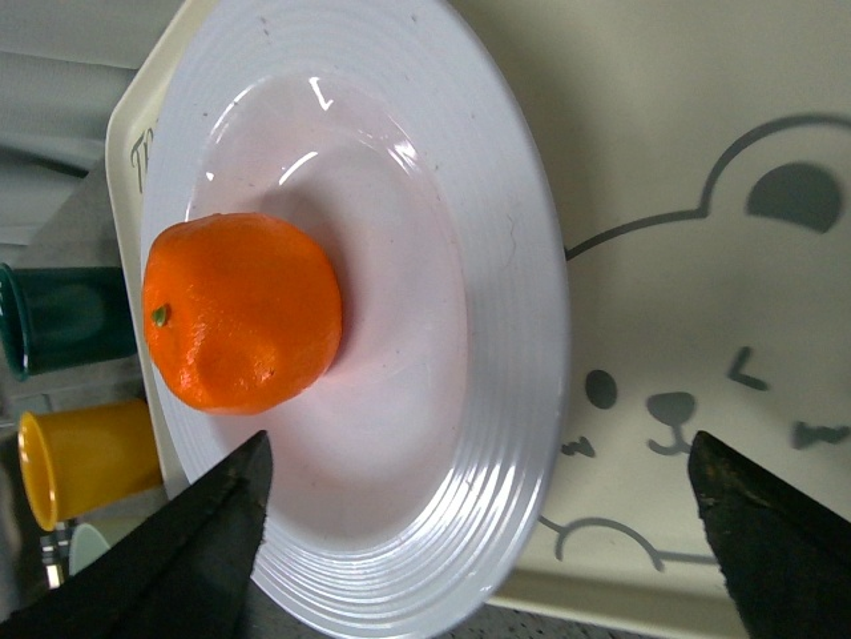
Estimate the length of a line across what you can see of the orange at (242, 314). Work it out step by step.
Real span ~ 6.8 cm
Edges: (242, 213), (242, 413)
Apparent span = 413 - 213 = 200 px
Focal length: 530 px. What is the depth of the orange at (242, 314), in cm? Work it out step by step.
Depth = focal length * real span / apparent span = 530 * 6.8 / 200 = 18.0 cm
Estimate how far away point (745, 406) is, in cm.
11.7
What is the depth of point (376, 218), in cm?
18.8
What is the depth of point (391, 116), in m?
0.149
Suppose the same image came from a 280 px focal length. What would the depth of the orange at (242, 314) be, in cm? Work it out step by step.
Depth = focal length * real span / apparent span = 280 * 6.8 / 200 = 9.5 cm
